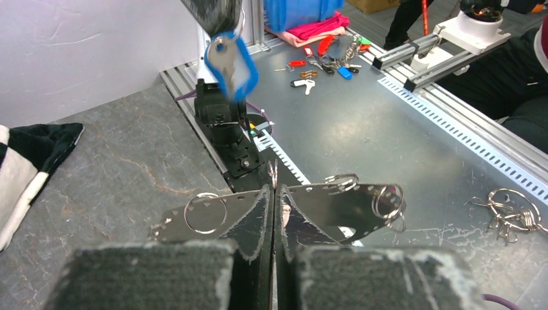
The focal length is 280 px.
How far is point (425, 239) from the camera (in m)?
0.461
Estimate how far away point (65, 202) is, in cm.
49.8
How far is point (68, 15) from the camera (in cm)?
54.8
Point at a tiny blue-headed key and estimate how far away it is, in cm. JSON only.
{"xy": [227, 59], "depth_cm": 12.7}
